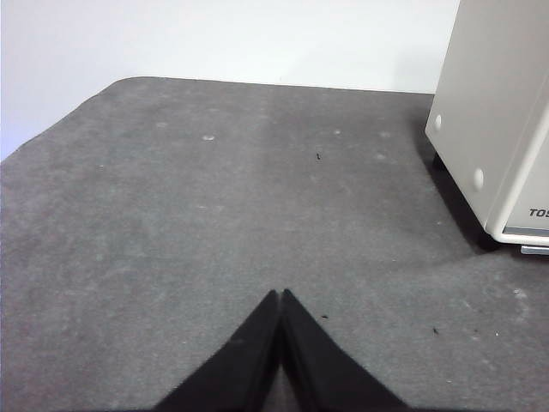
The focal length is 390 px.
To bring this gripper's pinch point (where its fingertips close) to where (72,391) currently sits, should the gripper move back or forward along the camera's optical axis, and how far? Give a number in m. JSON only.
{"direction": "forward", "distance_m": 0.091}

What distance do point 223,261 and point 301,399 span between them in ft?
0.734

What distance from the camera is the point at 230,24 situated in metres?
0.657

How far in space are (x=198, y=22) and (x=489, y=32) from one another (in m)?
0.485

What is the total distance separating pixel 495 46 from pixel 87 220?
0.368m

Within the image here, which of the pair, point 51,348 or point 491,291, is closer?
point 51,348

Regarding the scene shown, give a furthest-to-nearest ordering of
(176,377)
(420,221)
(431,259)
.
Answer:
(420,221) > (431,259) > (176,377)

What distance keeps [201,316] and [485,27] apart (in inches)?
12.78

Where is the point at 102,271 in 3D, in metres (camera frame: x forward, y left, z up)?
(0.293, 0.133, -0.049)

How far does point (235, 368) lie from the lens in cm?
7.9

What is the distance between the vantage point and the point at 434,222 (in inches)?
14.38

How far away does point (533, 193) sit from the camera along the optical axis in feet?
0.914

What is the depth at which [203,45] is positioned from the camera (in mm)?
675

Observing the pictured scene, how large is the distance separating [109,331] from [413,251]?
23.8 cm

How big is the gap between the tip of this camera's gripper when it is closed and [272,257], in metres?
0.192

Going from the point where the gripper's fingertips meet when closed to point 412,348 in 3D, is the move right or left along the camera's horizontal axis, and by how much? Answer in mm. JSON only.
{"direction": "right", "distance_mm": 82}

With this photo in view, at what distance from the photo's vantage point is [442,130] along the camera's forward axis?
0.410m

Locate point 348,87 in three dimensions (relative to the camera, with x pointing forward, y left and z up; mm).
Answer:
(708, -123, 215)

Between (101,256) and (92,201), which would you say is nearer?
(101,256)

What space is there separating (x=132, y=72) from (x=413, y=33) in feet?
1.616

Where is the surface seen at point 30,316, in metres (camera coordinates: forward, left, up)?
(0.255, 0.163, -0.072)

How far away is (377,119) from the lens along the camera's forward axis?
1.911 feet

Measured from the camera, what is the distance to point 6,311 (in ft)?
0.845

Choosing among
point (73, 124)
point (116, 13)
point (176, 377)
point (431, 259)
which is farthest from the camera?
point (116, 13)

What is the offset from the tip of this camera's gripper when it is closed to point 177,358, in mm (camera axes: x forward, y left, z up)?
(112, 63, -61)

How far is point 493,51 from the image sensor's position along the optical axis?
31.1cm

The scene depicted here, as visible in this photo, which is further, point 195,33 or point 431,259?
point 195,33
